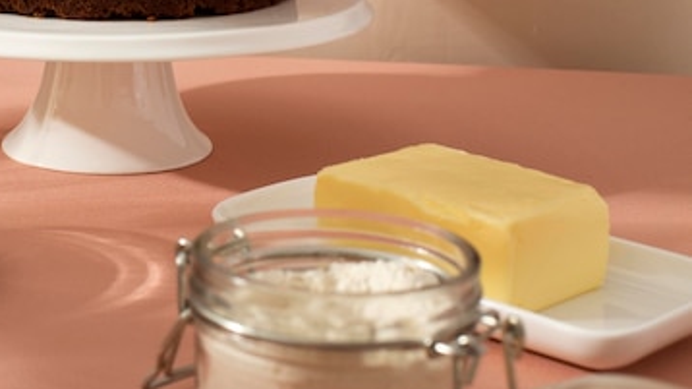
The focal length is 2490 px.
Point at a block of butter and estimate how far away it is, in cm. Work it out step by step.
Position in the image: (488, 213)
Opposite edges: (329, 167), (607, 260)
Size in the image = sqrt((607 - 329)^2 + (260 - 167)^2) = 293 px
Real size: about 12.6 cm
Depth = focal length * real size / size in the image = 2490 * 12.6 / 293 = 107.1 cm
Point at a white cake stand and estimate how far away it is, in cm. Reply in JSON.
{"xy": [103, 62], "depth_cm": 130.7}
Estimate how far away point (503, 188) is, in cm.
108.1
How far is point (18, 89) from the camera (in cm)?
146.7
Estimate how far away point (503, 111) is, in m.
1.417
